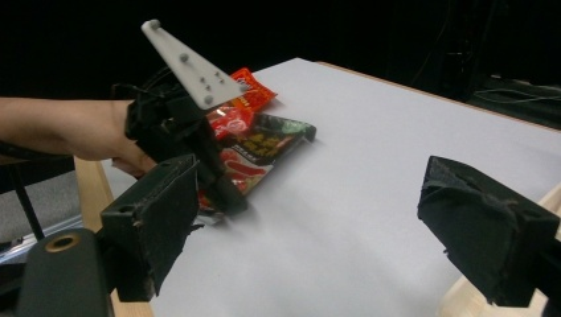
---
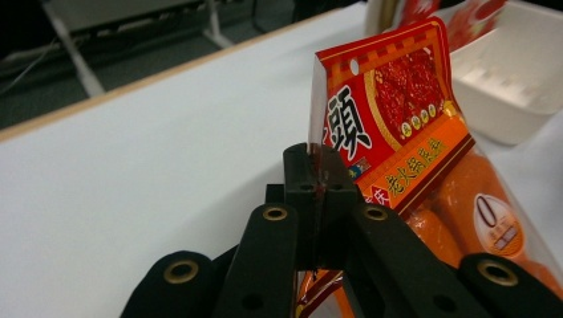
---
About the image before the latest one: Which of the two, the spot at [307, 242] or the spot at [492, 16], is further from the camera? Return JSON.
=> {"estimate": "spot at [492, 16]"}
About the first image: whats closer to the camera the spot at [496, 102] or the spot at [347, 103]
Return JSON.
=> {"estimate": "spot at [347, 103]"}
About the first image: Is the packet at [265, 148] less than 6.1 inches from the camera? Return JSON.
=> {"estimate": false}
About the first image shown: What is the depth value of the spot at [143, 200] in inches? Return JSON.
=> {"estimate_in": 2.6}
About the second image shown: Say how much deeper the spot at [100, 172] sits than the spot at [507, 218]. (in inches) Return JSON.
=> {"estimate_in": 4.3}
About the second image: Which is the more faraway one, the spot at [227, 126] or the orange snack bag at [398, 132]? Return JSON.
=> {"estimate": "spot at [227, 126]"}
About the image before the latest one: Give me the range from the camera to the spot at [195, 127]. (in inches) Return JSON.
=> {"estimate_in": 10.2}
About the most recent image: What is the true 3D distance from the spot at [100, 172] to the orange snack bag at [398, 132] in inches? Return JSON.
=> {"estimate_in": 10.4}
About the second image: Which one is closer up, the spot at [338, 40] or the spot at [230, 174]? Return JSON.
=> {"estimate": "spot at [230, 174]"}
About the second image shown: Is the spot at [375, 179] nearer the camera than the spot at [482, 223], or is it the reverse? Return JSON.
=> {"estimate": "spot at [375, 179]"}
